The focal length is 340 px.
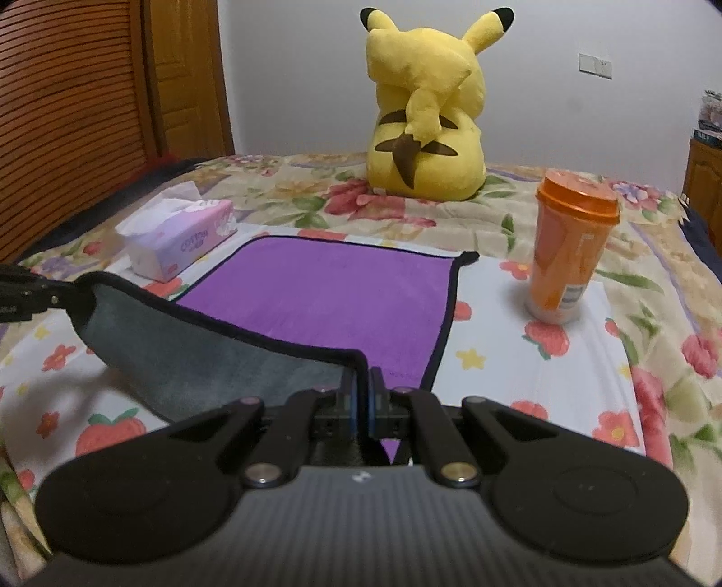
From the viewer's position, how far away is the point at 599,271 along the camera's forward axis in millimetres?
396

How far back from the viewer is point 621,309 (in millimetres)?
320

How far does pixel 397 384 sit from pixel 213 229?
1.181 feet

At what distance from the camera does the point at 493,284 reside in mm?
358

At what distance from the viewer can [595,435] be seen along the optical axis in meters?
0.191

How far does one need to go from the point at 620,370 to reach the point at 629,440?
7.9 centimetres

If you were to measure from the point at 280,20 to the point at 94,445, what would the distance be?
195.8 centimetres

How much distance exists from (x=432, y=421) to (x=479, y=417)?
0.012m

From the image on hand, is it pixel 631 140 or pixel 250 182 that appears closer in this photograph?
pixel 250 182

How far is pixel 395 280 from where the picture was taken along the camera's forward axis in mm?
363

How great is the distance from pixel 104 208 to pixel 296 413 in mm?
865

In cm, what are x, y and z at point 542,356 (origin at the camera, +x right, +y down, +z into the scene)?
(15.9, 5.3, 26.4)

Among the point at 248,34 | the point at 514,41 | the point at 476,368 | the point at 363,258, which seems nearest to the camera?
the point at 476,368

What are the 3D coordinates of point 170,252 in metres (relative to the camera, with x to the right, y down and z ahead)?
(-0.252, -0.058, 0.382)

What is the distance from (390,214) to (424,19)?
128.1cm

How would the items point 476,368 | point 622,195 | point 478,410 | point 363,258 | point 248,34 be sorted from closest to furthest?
1. point 478,410
2. point 476,368
3. point 363,258
4. point 622,195
5. point 248,34

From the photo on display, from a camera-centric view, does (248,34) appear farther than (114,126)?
Yes

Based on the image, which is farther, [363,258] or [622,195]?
[622,195]

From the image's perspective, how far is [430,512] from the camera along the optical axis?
46 millimetres

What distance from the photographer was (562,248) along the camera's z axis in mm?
252

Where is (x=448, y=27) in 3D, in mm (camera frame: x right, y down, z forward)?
(387, -1229, 1120)

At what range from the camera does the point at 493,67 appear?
1172 mm

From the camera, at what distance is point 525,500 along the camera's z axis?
1.76 inches
